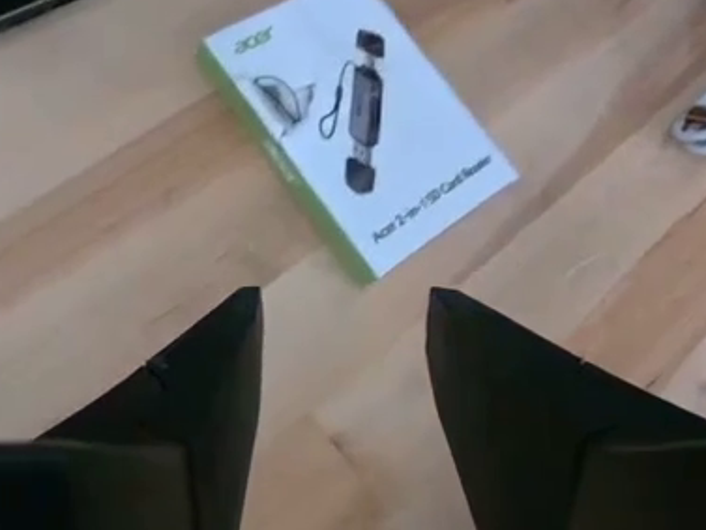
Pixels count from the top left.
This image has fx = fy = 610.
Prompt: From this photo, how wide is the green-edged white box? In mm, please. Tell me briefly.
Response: To grasp the green-edged white box, the gripper must open about 113 mm.

